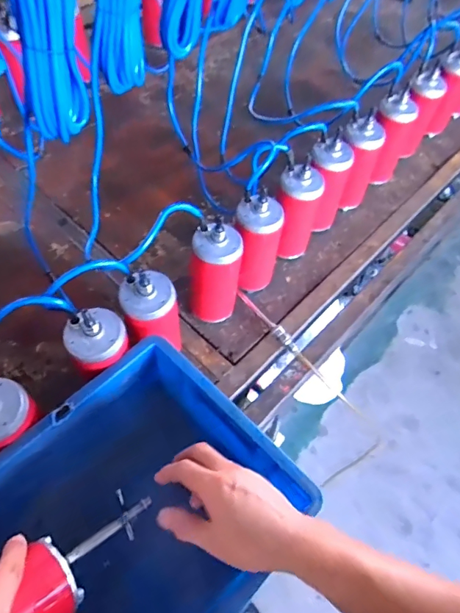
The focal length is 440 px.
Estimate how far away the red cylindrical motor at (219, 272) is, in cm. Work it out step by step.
Endpoints: (219, 222), (212, 323)
Real size ≈ 16.2 cm
Size in pixels = √((219 − 212)² + (323 − 222)²) = 101 px
Depth = focal length × real size / size in pixels = 440 × 16.2 / 101 = 70.6 cm
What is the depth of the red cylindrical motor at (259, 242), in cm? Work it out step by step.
Endpoints: (256, 194), (261, 290)
Real size ≈ 16.4 cm
Size in pixels = √((261 − 256)² + (290 − 194)²) = 96 px
Depth = focal length × real size / size in pixels = 440 × 16.4 / 96 = 75.2 cm
